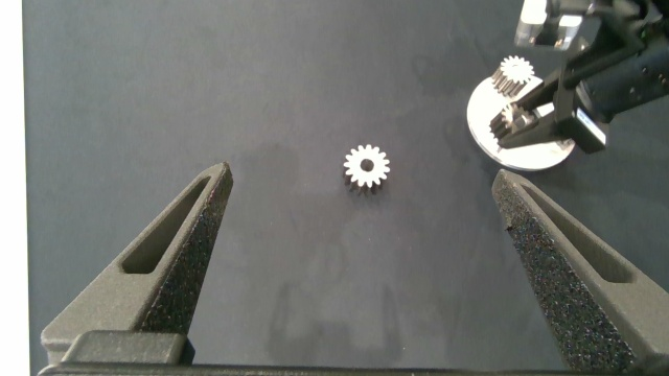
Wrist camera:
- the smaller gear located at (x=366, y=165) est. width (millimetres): 47
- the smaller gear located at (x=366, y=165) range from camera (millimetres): 387
